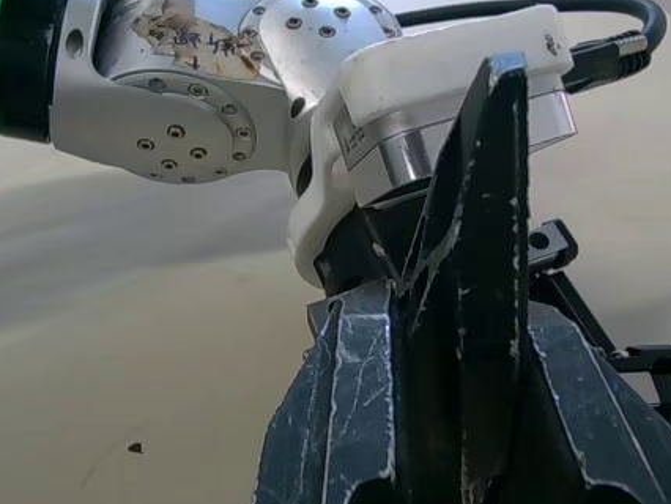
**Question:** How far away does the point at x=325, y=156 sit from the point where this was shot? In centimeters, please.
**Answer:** Estimated at 14.7 cm.

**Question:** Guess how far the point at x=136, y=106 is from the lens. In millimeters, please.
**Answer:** The camera is 198 mm from the point at x=136, y=106.

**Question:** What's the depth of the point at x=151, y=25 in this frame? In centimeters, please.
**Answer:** 19.8 cm, roughly.

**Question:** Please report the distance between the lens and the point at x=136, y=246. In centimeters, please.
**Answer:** Maybe 24.6 cm.

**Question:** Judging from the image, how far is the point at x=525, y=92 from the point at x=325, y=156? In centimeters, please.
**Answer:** roughly 8.9 cm

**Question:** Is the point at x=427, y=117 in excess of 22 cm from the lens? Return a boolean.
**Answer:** False

